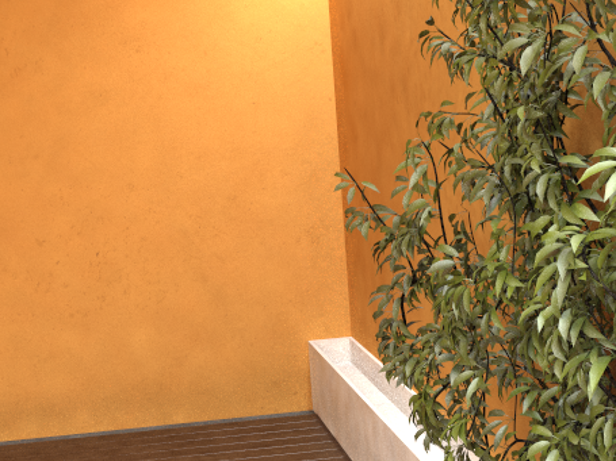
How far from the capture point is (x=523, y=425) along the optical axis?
4.21 metres

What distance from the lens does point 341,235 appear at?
6.81 m

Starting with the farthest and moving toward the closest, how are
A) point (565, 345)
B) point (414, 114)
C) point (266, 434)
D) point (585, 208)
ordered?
1. point (266, 434)
2. point (414, 114)
3. point (565, 345)
4. point (585, 208)

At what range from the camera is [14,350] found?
6535 mm

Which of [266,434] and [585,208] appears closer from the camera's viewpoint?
[585,208]

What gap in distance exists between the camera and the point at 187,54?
6541mm

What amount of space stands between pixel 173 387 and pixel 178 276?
2.06 feet

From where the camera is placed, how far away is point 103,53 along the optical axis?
6455mm

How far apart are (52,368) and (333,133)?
6.71ft

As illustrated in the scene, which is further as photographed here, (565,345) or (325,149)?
(325,149)

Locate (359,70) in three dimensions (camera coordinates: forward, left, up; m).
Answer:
(6.08, -0.26, 0.80)

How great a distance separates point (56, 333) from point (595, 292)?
447 cm

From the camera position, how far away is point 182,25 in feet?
21.4

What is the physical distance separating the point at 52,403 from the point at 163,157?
59.2 inches

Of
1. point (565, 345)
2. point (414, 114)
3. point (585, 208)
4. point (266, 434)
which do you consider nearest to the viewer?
point (585, 208)

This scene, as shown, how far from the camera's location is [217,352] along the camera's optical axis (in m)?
6.75

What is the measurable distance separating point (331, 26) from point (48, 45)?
5.11 ft

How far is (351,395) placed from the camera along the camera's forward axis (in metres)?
5.78

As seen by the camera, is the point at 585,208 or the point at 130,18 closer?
the point at 585,208

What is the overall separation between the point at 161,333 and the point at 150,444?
0.65 m

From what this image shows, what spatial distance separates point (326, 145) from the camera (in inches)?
265

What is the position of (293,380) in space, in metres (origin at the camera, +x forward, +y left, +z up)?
(6.84, 0.09, -0.85)

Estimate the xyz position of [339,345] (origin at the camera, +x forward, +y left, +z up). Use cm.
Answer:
(685, -17, -65)
